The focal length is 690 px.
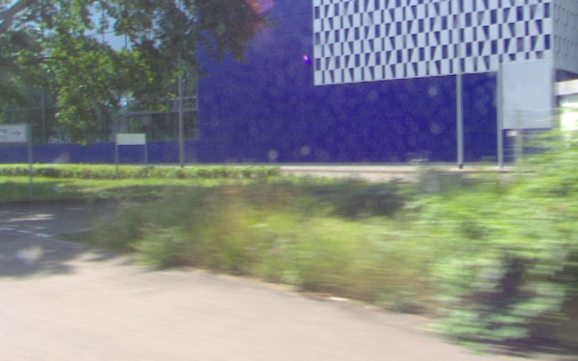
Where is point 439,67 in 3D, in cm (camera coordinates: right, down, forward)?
(825, -592, 3667)

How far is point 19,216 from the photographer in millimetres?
14455

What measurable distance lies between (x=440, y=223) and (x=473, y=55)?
30.3m

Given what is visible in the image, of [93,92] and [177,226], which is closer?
[177,226]

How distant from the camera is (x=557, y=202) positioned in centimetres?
567

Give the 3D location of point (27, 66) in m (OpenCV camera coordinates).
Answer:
(-8.69, -3.70, 24.42)

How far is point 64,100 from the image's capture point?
2693cm

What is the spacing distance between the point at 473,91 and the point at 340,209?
27.2 metres

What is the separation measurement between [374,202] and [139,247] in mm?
3624

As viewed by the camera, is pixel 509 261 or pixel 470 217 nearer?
pixel 509 261

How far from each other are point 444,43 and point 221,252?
102ft

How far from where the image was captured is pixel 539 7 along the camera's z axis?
32.8m

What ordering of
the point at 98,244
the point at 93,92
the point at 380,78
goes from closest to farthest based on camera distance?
1. the point at 98,244
2. the point at 93,92
3. the point at 380,78

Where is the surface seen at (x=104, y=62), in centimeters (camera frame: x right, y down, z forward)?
(-687, -433, 2698)

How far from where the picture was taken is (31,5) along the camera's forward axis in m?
21.4

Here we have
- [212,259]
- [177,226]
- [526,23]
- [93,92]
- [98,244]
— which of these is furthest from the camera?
[526,23]

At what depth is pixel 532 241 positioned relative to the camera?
5.04 meters

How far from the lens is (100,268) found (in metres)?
8.14

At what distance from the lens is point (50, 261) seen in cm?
885

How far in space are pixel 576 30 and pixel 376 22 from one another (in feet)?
36.6

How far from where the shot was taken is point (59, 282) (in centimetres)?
751

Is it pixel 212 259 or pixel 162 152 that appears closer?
pixel 212 259

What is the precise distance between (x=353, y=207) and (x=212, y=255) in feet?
9.92
